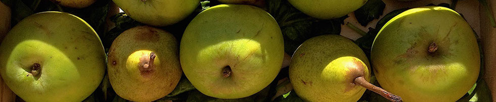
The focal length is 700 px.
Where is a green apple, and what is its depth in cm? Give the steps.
Location: (231, 50)
Endpoints: (181, 63), (282, 38)
Size in pixels = √((282 − 181)² + (63 − 38)²) = 104 px
Physical size ≈ 8.0 cm
Distance from the camera = focal length × physical size / size in pixels = 700 × 8.0 / 104 = 53.8 cm
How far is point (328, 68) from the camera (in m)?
0.529
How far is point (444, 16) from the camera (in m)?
0.553
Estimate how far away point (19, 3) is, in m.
0.607
